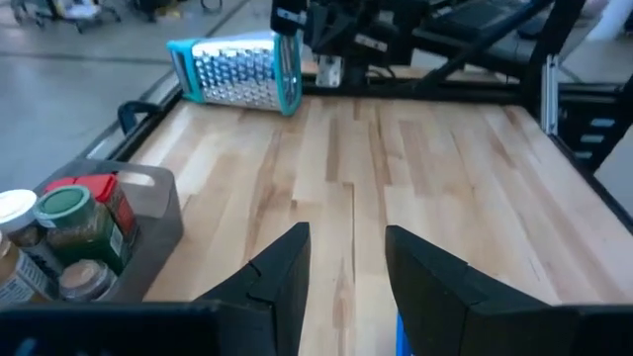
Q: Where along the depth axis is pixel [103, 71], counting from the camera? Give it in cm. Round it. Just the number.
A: 280
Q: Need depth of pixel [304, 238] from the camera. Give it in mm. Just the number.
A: 93
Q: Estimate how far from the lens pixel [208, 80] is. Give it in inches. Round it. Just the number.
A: 24
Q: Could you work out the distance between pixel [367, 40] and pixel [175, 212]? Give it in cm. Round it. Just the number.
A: 35
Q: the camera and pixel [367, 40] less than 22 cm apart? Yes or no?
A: no
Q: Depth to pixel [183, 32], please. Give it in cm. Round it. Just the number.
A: 359
